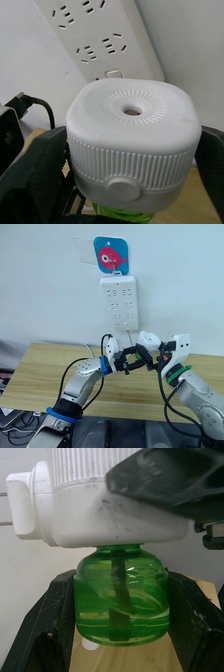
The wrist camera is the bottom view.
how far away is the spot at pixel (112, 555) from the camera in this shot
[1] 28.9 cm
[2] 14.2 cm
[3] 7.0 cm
[3]
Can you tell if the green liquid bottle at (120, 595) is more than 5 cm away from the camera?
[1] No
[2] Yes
[2]
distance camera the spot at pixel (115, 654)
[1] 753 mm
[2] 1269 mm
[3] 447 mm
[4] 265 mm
[4]
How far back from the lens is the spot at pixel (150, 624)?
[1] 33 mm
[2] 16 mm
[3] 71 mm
[3]
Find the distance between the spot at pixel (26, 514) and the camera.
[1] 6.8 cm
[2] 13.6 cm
[1]
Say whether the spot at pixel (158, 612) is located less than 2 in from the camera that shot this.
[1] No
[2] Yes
[1]
